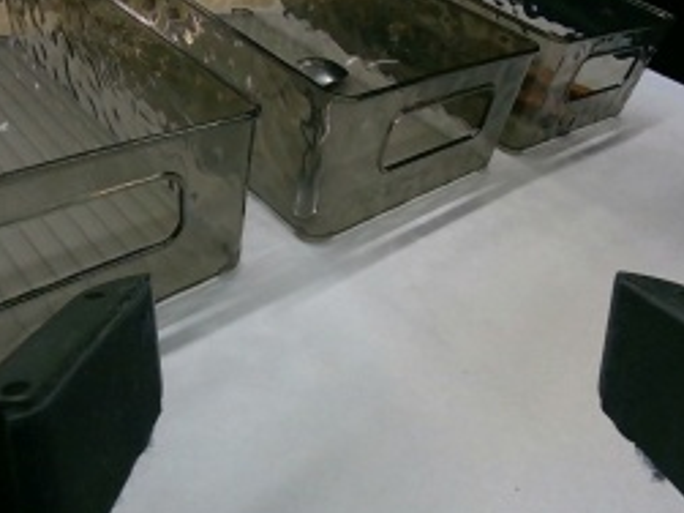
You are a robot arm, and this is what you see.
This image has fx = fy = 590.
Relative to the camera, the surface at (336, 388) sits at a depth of 22.1 cm.
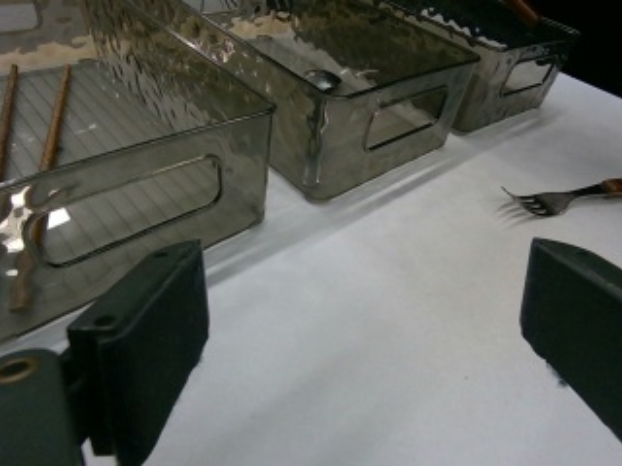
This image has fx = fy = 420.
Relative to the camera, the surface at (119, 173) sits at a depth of 17.2 cm.
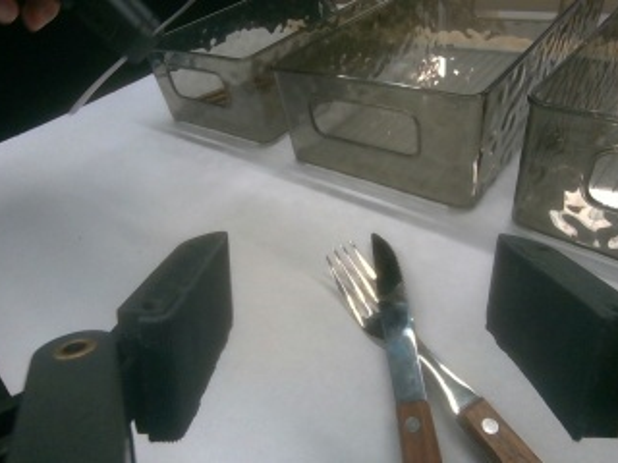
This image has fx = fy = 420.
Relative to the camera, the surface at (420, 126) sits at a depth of 23.9 cm.
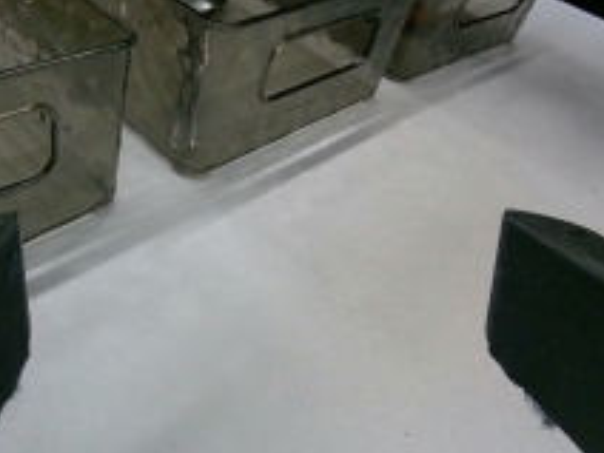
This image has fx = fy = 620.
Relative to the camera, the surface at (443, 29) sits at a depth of 38.3 cm.
